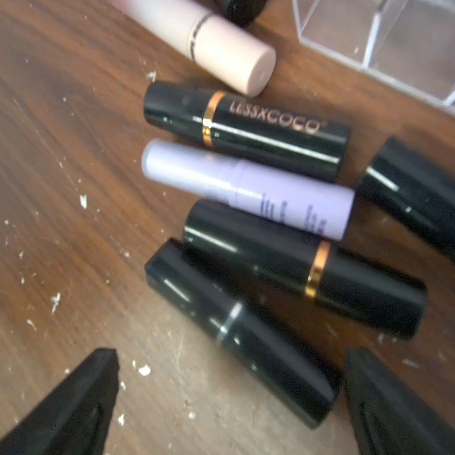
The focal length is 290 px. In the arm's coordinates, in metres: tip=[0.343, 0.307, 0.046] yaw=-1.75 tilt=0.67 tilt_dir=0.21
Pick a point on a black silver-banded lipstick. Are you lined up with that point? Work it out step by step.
Black silver-banded lipstick: pixel (237, 328)
Spot straight below the gripper: (226, 354)
Gap right in the image ~ 0.004 m
Gap up in the image ~ 0.010 m
Image right, in the arm's axes = (cos(yaw), sin(yaw)) = (cos(-1.75), sin(-1.75)) = (-0.178, -0.984)
Image up, in the arm's axes = (-sin(yaw), cos(yaw)) = (0.984, -0.178)
Move = gap right * image right + gap up * image up = 0.004 * (-0.178, -0.984) + 0.010 * (0.984, -0.178) = (0.009, -0.006) m
New position = tip + move = (0.343, 0.307) + (0.009, -0.006) = (0.352, 0.301) m
Distance to move = sqrt(0.009**2 + (-0.006)**2) = 0.011 m
Lined up (within 0.02 m)? 0.011 < 0.02, so yes
